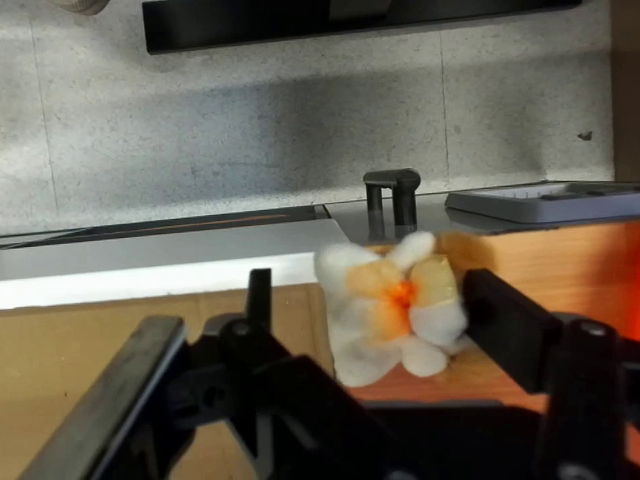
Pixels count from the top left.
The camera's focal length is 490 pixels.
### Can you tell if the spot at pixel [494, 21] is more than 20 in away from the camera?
yes

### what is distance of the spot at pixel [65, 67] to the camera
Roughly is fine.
roughly 29 in

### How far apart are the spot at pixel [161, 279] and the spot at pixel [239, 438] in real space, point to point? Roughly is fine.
roughly 4 in

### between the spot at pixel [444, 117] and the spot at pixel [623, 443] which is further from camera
the spot at pixel [444, 117]

